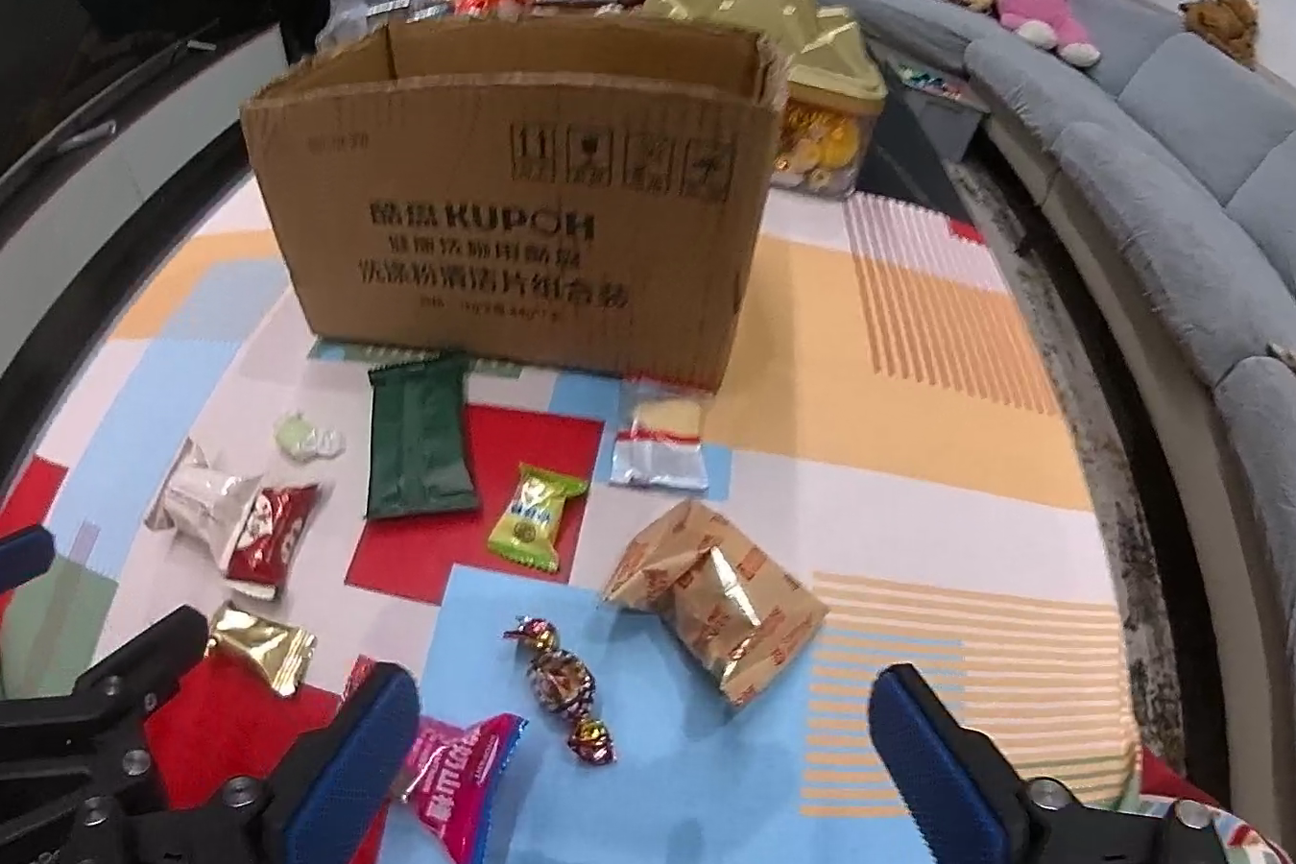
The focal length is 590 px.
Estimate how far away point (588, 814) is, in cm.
19.3
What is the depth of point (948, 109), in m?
1.246
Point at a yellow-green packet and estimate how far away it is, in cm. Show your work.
Position in the image: (526, 530)
Opposite edges: (520, 563), (552, 472)
Span in the image = √((552 − 520)² + (563 − 472)²) = 96 px
True span ≈ 4.1 cm
Depth = focal length × true span / span in the image = 590 × 4.1 / 96 = 25.2 cm
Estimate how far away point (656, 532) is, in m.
0.238
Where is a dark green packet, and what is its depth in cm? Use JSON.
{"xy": [420, 469], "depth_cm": 25.7}
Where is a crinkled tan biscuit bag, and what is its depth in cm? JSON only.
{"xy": [739, 612], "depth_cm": 19.6}
